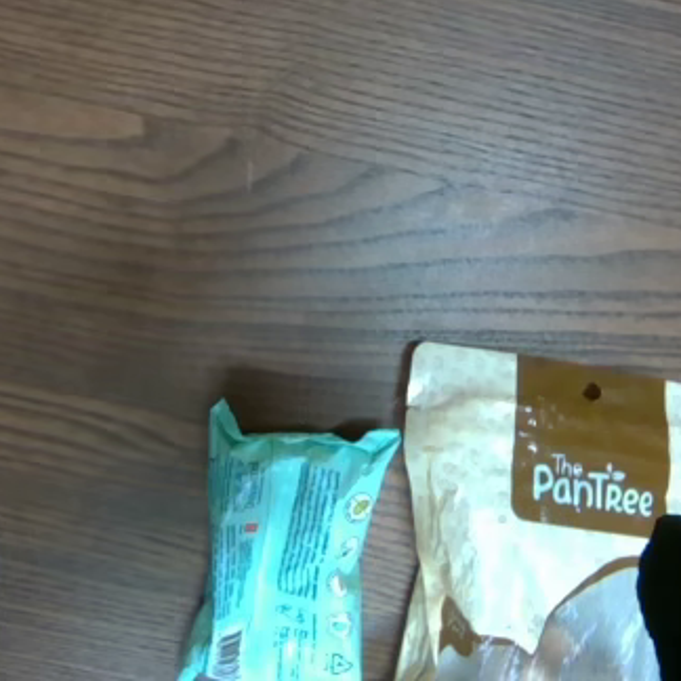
Relative to my fingertips, how far to the side is the green packet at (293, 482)? Answer in millimetres. Format: JSON Count right as positive.

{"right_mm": -7}

How far should you strafe to line up with the PanTree pouch at (564, 450)? Answer in millimetres. Format: JSON Use signs: + is right.

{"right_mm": 103}

Moving forward 100 mm along where it's aimed, does the hand stay short of the PanTree pouch at (564, 450)? Format: JSON

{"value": true}

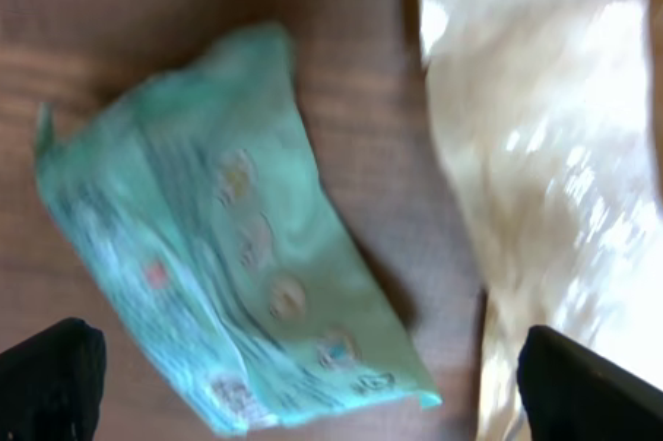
Relative to my fingertips, how far to the side is the PanTree pouch at (602, 100)? Answer in millimetres. Format: JSON Use signs: + is right.

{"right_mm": 62}

How far should you strafe to line up with the green packet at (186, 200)? Answer in millimetres. Format: JSON Count right as positive.

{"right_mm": -28}

Moving forward 60 mm along where it's aimed, does the hand stay short of the green packet? Format: JSON

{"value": false}

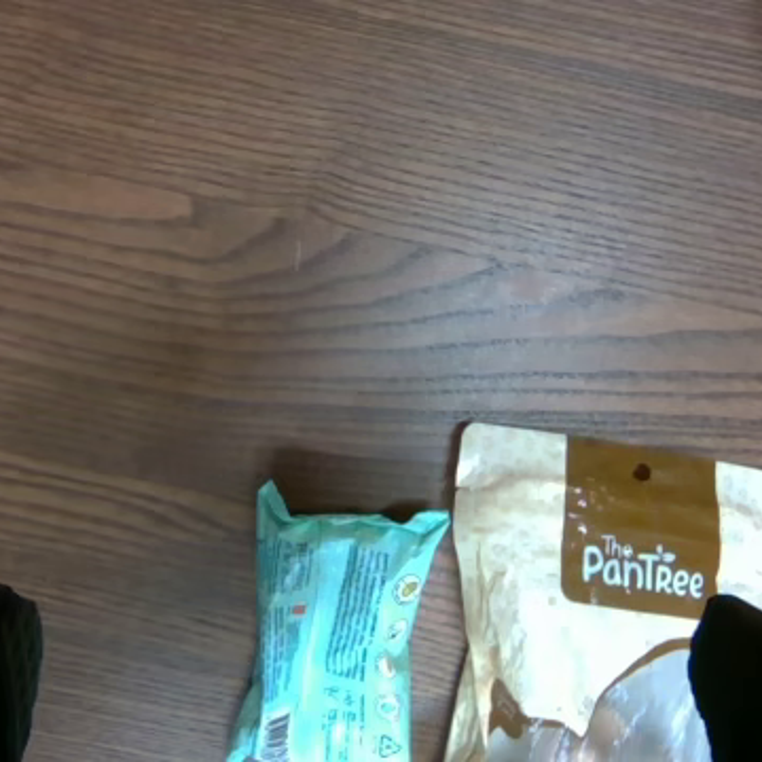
Relative to my fingertips, how far to the side is the green packet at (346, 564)? Answer in millimetres. Format: JSON Count right as positive.

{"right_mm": -5}

How far should you strafe to line up with the PanTree pouch at (608, 530)? Answer in millimetres. Format: JSON Positive means right.

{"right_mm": 100}

Moving forward 240 mm along where it's aimed, does the hand stay short of the PanTree pouch at (608, 530)? Format: JSON

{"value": false}

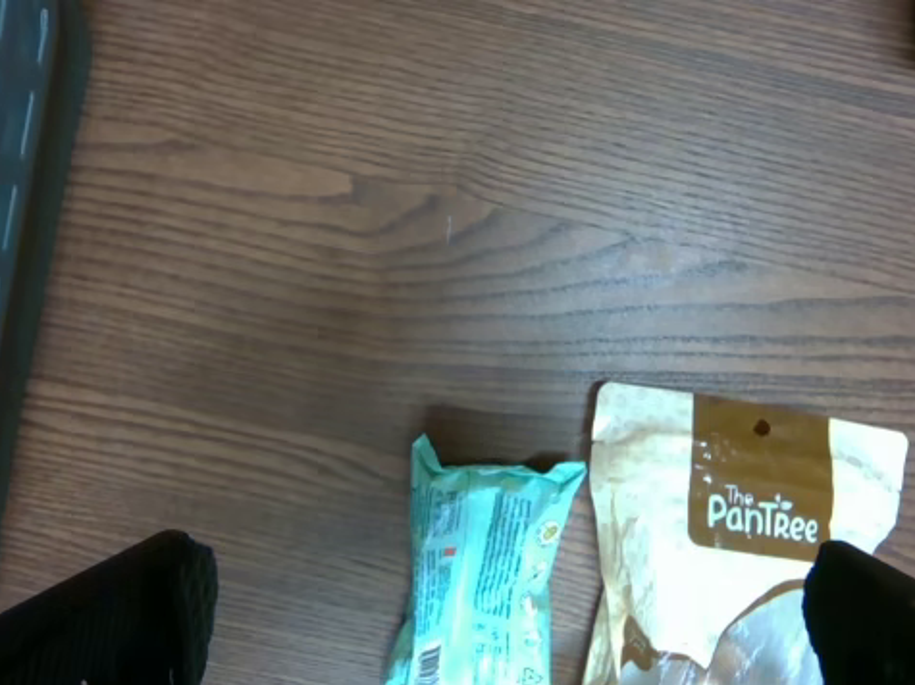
Relative to my fingertips, how far to the side is the teal packet? Answer in millimetres. Format: JSON Count right as positive.

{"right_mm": -7}

How far should you strafe to line up with the PanTree pouch at (731, 482)? Answer in millimetres. Format: JSON Count right as positive.

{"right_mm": 100}

Moving forward 200 mm along where it's aimed, does the hand stay short of the teal packet? Format: JSON

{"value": false}

